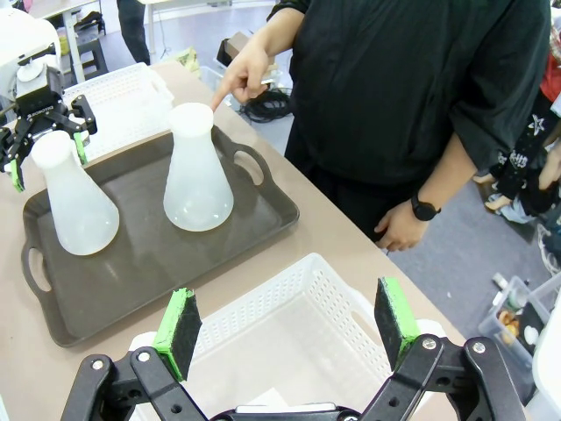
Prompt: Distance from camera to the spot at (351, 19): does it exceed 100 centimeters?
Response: No.

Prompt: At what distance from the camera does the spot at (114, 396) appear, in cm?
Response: Approximately 8.1 centimeters.

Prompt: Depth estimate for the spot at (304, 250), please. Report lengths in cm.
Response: Approximately 45.8 centimeters.

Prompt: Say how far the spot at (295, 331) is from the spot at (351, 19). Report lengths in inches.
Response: Approximately 17.8 inches.

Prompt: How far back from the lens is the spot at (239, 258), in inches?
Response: Approximately 17.3 inches.

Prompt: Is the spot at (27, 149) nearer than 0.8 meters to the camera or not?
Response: Yes.

